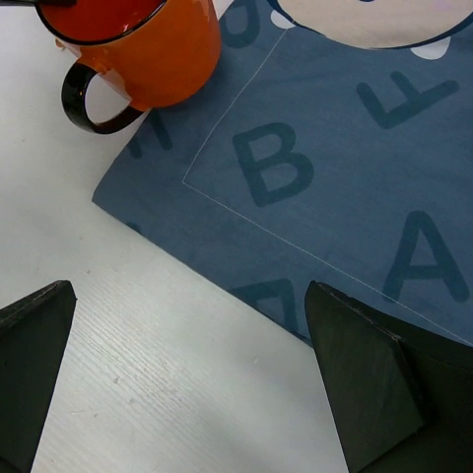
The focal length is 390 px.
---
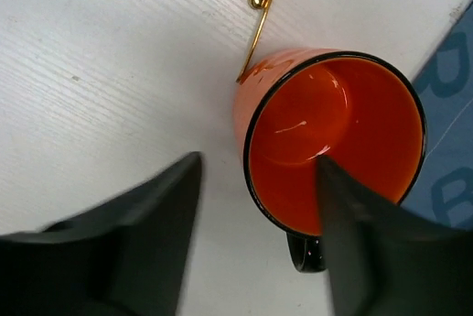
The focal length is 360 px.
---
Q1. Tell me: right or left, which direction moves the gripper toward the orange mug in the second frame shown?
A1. right

